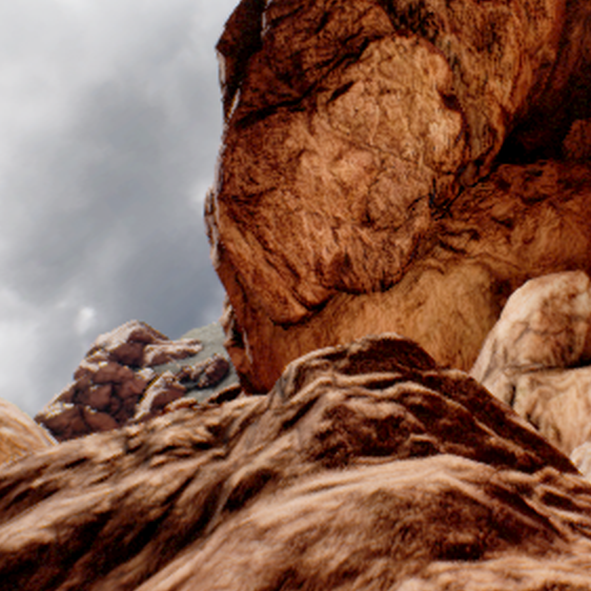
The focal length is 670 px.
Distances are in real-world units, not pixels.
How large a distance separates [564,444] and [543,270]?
12689 mm

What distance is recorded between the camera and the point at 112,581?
36.7ft

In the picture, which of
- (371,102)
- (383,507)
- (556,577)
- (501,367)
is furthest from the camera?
(371,102)

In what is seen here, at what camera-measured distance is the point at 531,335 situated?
24.5 meters

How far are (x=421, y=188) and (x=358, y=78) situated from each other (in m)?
5.64

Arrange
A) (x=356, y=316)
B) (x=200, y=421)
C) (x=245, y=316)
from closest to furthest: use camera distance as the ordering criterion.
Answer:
(x=200, y=421), (x=356, y=316), (x=245, y=316)

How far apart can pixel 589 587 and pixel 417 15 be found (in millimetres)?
26308

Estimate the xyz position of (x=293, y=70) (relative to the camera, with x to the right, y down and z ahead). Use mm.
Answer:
(-92, -10483, 30500)

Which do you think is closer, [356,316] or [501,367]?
[501,367]

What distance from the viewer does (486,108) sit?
29244mm

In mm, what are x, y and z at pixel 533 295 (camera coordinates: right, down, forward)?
(9116, 0, 24978)

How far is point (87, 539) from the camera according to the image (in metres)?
12.0

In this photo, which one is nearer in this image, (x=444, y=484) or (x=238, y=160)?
(x=444, y=484)

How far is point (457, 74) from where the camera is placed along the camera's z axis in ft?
94.3

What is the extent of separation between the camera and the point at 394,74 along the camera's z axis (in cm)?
2690

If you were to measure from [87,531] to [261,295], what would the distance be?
21.4 metres

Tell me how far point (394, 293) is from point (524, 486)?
833 inches

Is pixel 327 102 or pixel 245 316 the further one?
pixel 245 316

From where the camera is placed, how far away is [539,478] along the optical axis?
39.7ft

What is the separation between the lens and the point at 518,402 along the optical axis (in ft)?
75.1

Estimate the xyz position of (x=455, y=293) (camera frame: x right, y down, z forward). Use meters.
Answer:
(7.62, -0.16, 31.50)

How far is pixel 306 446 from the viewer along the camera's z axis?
11.8 meters

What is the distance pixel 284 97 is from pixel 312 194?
4919mm
